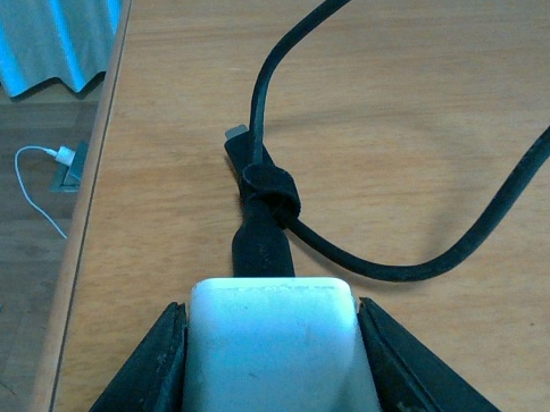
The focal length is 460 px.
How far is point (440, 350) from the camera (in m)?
0.116
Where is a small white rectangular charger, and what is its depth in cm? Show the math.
Pixel: (273, 409)
Opposite edges: (184, 388), (374, 388)
Size in pixels = 374 - 184 = 190 px
Actual size ≈ 3.4 cm
Distance from the camera = focal length × actual size / size in pixels = 460 × 3.4 / 190 = 8.2 cm
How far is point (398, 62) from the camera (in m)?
0.232
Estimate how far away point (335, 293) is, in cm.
9.3
